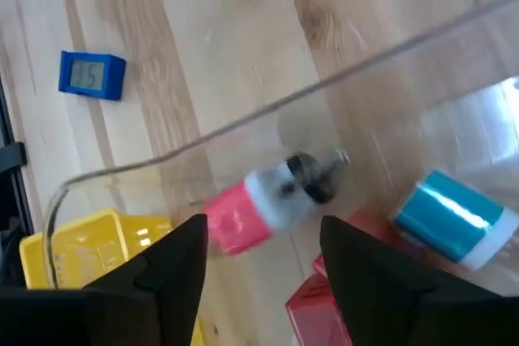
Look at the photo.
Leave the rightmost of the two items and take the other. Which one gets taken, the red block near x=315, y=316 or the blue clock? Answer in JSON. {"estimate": "the blue clock"}
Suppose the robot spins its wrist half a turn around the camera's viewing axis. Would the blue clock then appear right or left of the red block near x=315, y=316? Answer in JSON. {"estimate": "right"}
